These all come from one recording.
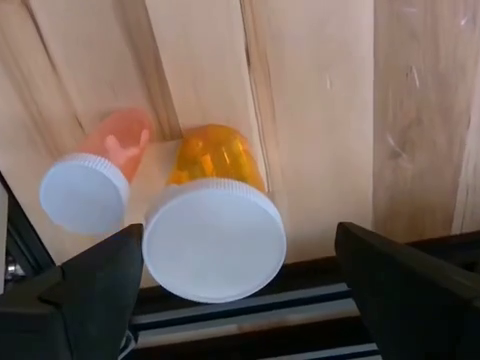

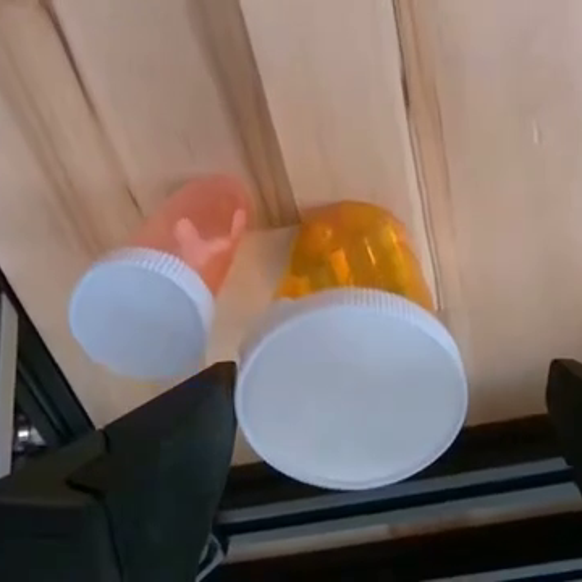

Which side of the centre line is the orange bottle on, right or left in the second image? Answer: left
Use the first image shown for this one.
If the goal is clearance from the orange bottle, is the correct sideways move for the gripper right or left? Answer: right
